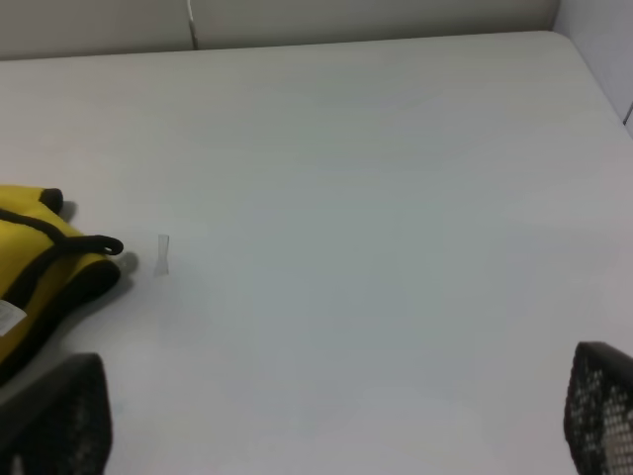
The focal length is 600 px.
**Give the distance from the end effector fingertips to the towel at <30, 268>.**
32.5 cm, roughly.

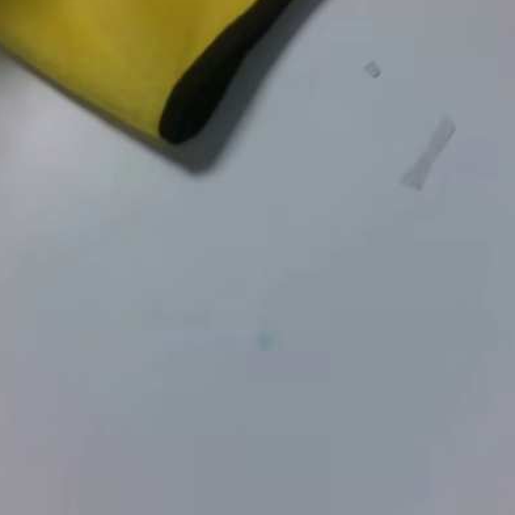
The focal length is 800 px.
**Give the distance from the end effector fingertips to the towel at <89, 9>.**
31.8 cm, roughly.

